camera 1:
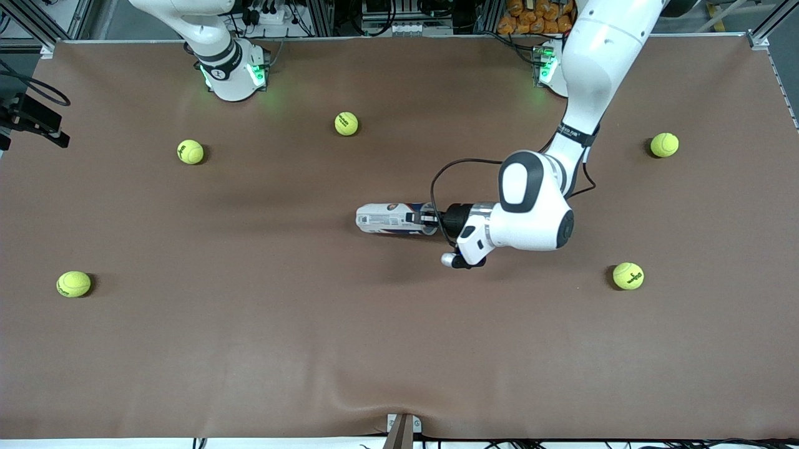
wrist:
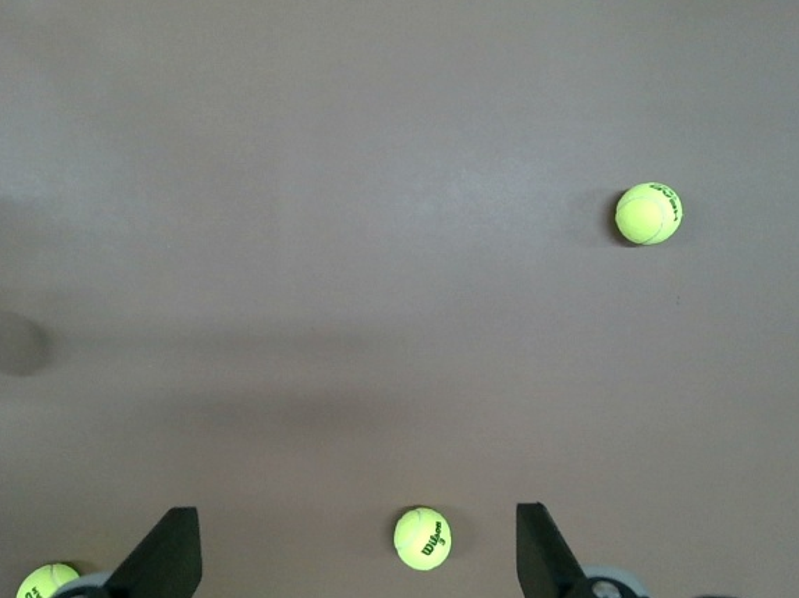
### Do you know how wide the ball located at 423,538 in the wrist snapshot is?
Roughly 6.8 cm.

